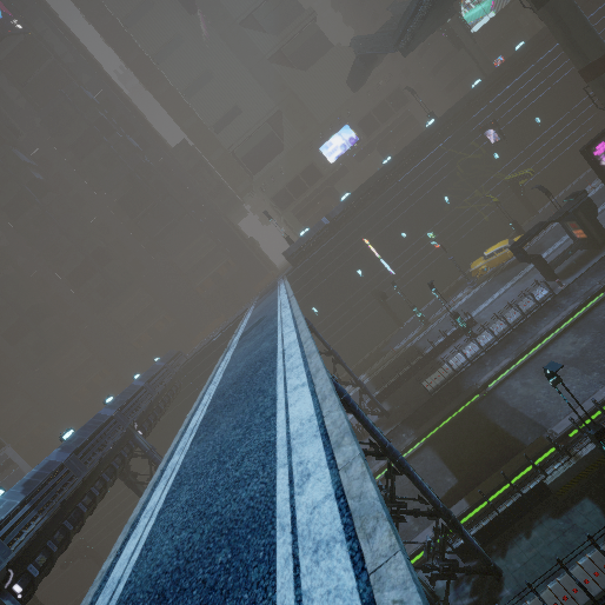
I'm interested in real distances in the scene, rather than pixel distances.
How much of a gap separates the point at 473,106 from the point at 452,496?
1454 inches

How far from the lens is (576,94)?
3927cm

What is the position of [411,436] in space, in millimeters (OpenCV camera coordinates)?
(7039, 8676, 25165)

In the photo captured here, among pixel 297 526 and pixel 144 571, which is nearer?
pixel 297 526

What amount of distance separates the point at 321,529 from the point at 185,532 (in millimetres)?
2836

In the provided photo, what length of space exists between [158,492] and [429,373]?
24.9 meters

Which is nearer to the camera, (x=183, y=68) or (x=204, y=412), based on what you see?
(x=204, y=412)

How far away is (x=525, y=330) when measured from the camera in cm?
2608

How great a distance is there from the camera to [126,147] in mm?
47391

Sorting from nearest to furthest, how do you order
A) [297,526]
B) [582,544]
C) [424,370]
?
[297,526]
[582,544]
[424,370]

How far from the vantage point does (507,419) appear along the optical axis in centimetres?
2177

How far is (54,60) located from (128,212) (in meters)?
22.7

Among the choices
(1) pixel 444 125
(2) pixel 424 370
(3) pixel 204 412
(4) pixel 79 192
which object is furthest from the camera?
(4) pixel 79 192

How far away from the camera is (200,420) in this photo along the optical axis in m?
10.4

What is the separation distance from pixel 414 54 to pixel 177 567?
61879 mm

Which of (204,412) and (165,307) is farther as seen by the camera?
(165,307)

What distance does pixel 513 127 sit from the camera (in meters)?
39.0

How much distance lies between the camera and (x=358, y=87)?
1665 inches

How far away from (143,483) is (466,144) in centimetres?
4249

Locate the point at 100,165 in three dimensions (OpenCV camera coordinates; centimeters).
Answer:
(-2636, -1791, 4745)

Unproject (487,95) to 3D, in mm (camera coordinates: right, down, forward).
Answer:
(18935, -21259, 39018)

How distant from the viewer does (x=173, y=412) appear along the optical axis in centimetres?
4029

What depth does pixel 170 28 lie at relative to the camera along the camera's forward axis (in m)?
49.3
